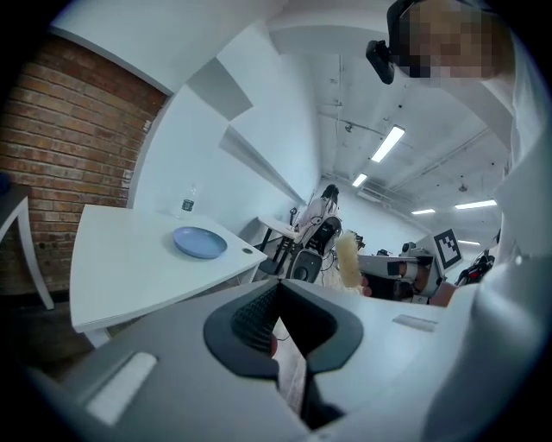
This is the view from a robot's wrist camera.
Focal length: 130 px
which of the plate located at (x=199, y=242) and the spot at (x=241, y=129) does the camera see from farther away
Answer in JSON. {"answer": "spot at (x=241, y=129)"}
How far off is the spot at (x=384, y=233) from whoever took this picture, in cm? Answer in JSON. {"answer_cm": 393.9}
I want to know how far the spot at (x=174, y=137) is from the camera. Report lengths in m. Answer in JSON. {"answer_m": 0.534}
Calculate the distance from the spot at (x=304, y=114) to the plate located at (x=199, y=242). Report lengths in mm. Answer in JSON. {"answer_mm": 2219}
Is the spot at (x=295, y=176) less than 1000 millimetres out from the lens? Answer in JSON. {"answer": false}
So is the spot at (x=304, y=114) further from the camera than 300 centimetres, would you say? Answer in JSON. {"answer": false}
